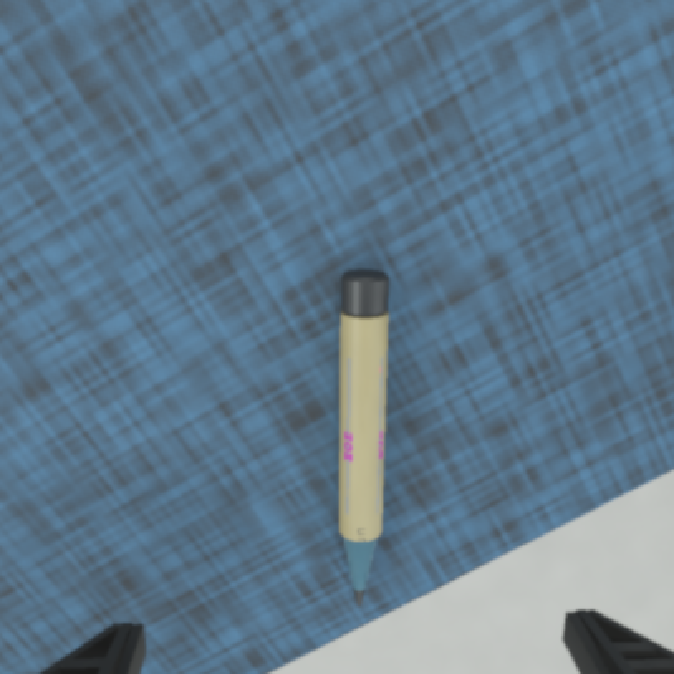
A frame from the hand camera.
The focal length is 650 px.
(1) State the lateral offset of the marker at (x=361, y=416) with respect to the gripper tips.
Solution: 0.6 cm to the right
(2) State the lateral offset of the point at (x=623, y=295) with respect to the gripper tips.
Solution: 8.4 cm to the right
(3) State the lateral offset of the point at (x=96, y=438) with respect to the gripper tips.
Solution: 7.3 cm to the left
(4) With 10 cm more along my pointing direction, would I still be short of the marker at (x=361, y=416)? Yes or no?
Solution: No
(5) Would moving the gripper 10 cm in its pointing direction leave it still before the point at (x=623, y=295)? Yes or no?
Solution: No
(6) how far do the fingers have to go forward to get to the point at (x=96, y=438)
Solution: 7.1 cm
